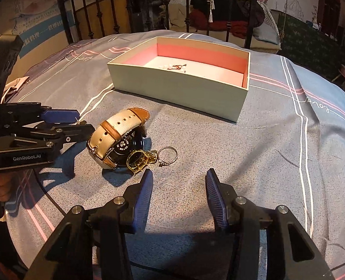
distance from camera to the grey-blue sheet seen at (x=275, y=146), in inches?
5.1 inches

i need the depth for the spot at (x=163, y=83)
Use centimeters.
17.3 centimeters

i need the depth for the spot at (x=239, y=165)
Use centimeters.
12.6 centimeters

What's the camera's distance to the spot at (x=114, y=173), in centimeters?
13.0 centimeters

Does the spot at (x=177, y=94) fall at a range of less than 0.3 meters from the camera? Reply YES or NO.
YES

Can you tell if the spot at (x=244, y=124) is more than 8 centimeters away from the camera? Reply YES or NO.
YES

